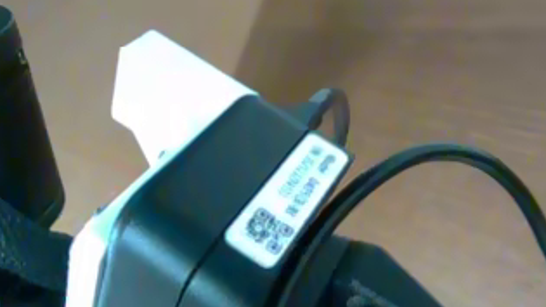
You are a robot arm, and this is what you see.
- Depth to the spot at pixel (486, 214), please. Answer in m. Round it.
- 0.46 m
- So is the spot at pixel (271, 44) further from the camera than 2 m, would you say?
- no
- The spot at pixel (156, 207) or the spot at pixel (361, 52), farther from camera?
- the spot at pixel (361, 52)
- Tell me if the spot at pixel (52, 124) is beyond 1 m from the camera.
- no
- At what distance from the camera does the spot at pixel (479, 262) appear in m? Round it.
- 0.45 m
- Depth of the spot at pixel (262, 68) from the viewer in m? Round it.
- 0.86 m
